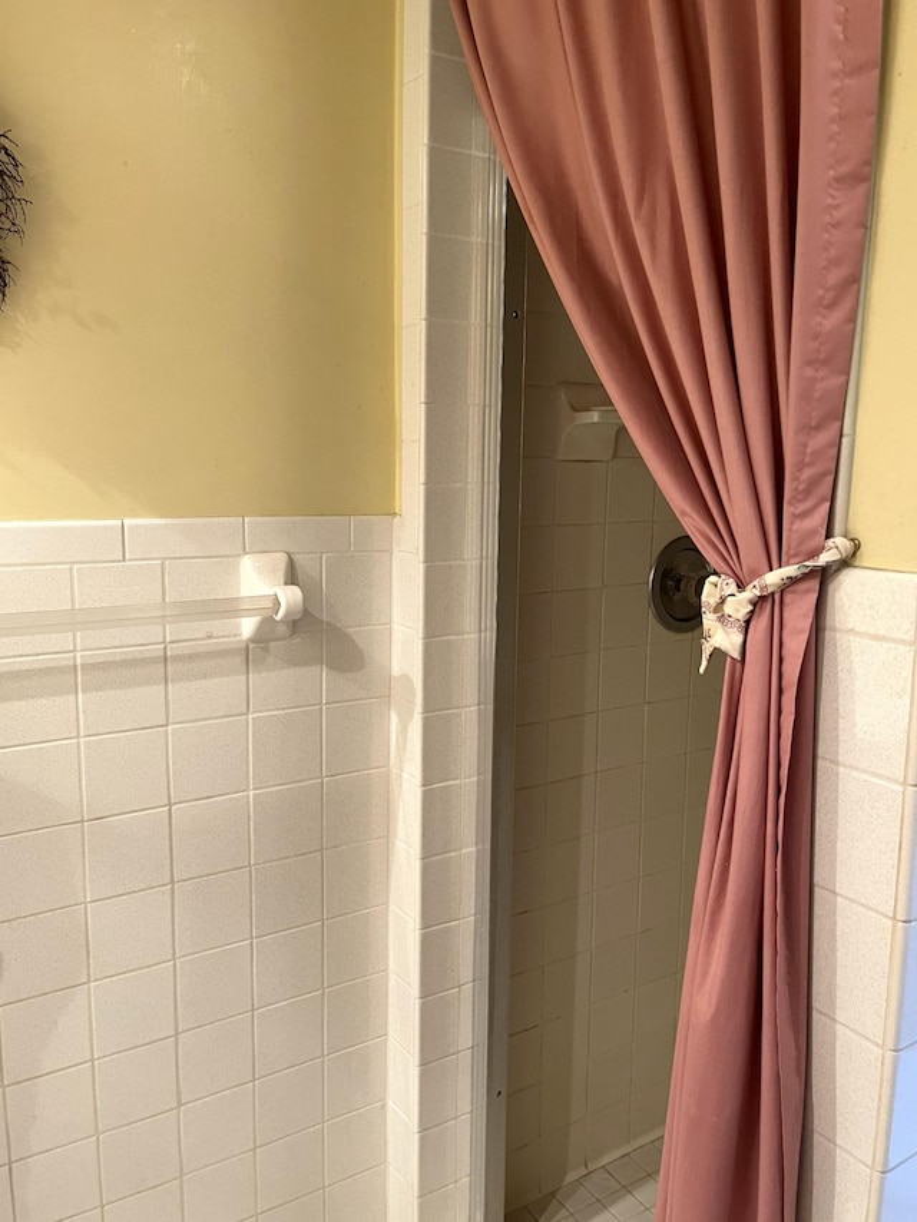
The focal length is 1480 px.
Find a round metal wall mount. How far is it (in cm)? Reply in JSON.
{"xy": [678, 585], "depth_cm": 243.8}
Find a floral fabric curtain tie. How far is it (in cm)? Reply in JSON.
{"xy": [742, 602], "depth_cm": 159.8}
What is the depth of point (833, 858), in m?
1.579
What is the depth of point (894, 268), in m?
1.495
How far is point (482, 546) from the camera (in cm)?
204.5
